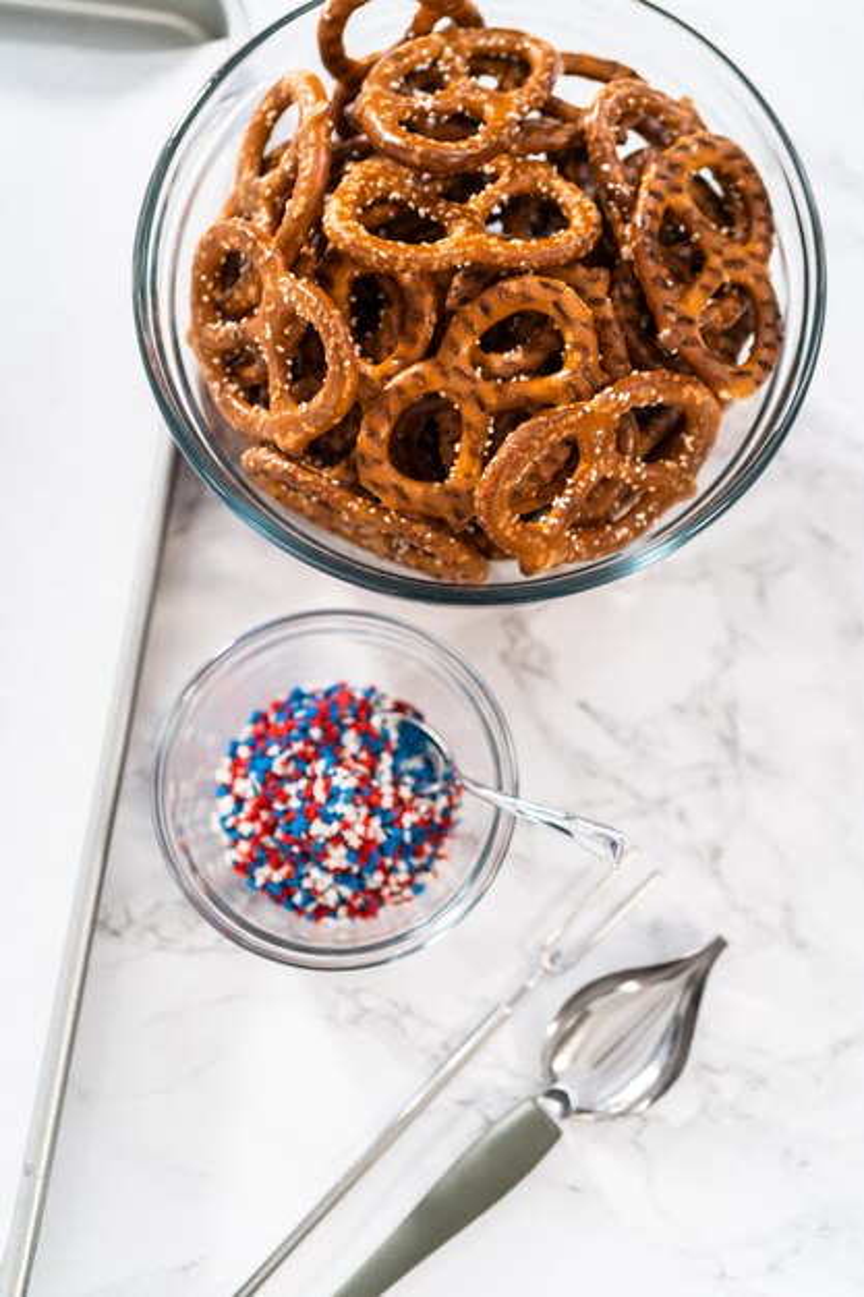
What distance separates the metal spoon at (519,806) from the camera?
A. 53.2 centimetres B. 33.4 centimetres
A. 53.2 centimetres

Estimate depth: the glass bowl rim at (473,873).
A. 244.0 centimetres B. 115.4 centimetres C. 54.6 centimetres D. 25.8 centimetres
C. 54.6 centimetres

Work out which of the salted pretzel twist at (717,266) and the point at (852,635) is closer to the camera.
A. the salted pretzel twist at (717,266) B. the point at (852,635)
A. the salted pretzel twist at (717,266)

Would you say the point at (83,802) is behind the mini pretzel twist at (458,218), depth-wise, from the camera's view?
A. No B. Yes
B. Yes

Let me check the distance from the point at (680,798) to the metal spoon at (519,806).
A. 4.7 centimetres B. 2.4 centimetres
A. 4.7 centimetres

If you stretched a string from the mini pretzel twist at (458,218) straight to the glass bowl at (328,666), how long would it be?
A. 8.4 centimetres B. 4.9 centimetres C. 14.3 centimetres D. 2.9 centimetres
C. 14.3 centimetres

